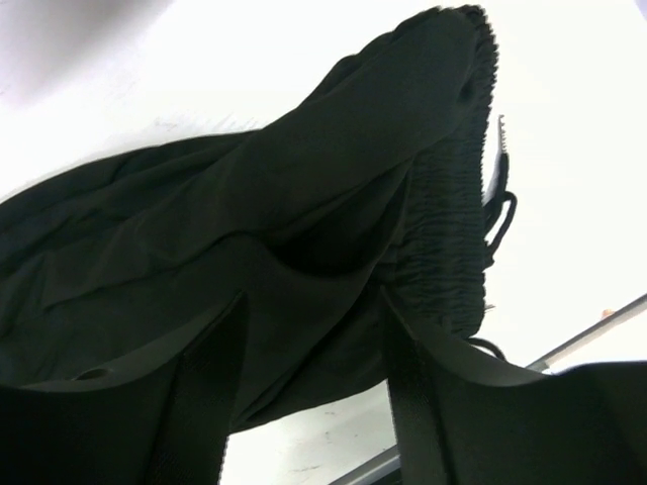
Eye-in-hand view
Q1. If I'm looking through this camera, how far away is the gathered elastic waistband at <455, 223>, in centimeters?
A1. That's 19.1 cm.

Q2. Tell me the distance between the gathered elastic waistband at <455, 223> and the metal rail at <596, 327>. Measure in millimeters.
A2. That's roughly 142 mm.

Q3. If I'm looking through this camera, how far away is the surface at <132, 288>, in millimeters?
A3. It's about 210 mm away.

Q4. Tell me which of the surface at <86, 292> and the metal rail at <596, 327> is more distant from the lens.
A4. The metal rail at <596, 327>.

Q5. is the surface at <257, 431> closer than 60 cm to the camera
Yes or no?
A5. yes

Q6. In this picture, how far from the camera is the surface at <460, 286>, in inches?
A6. 7.5 in or so.

